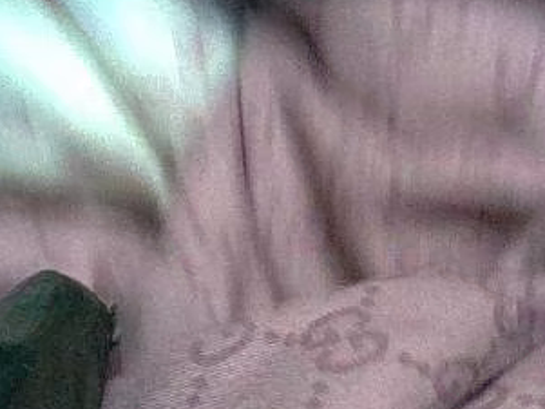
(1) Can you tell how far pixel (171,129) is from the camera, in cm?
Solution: 10.4 cm
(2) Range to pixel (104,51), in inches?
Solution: 4.0 in
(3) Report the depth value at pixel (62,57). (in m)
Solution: 0.101 m
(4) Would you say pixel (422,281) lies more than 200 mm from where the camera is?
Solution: no
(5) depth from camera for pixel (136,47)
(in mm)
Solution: 102 mm
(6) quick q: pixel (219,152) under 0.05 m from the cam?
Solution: no
